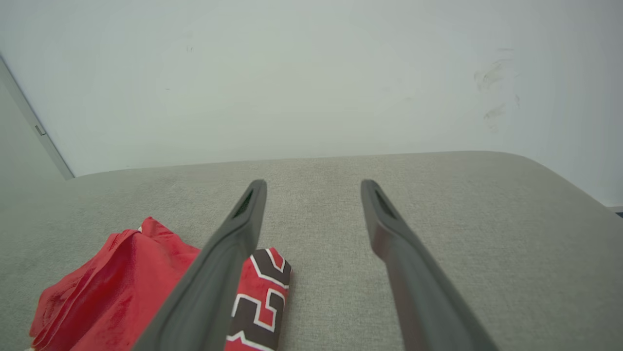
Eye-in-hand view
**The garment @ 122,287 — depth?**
Depth: 0.216 m.

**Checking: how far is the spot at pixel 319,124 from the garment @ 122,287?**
The distance is about 0.537 m.

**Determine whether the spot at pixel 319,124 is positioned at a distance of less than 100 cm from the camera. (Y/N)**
Y

